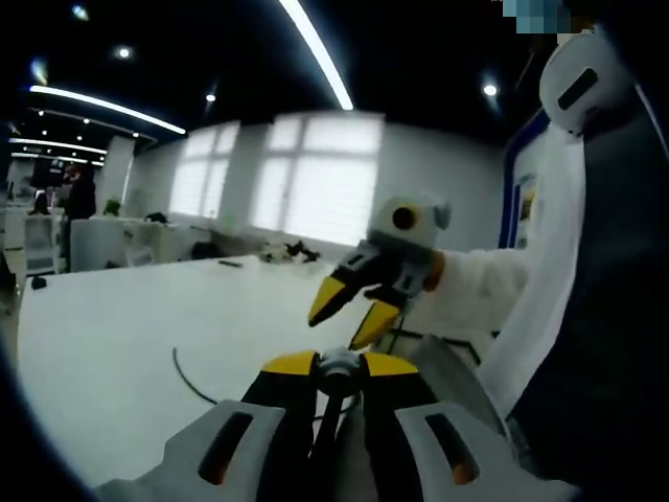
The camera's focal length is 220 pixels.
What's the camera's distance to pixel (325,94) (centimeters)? Depth: 259.0 cm.
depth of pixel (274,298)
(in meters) Depth: 0.956 m.
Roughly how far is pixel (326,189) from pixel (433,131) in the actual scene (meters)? That's roughly 1.568 m.
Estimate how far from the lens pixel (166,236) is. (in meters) Close to 2.301 m.
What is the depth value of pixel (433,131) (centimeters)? Pixel (433,131) sits about 228.1 cm away.
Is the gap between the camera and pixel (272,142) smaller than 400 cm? yes
